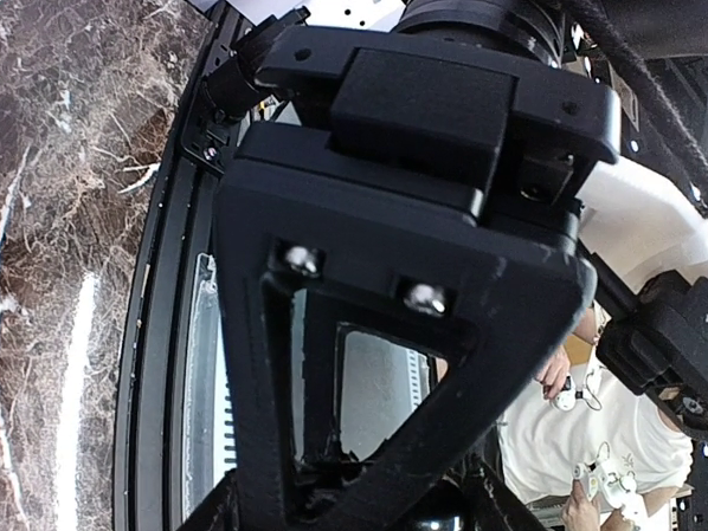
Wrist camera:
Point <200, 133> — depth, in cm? 38.1 cm
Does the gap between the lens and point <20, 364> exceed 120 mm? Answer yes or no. yes
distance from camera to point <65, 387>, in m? 0.213 m
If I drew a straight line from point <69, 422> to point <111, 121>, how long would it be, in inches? 9.8 in
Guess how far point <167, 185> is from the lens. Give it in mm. 341 mm
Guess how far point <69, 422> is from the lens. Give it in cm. 20.7 cm
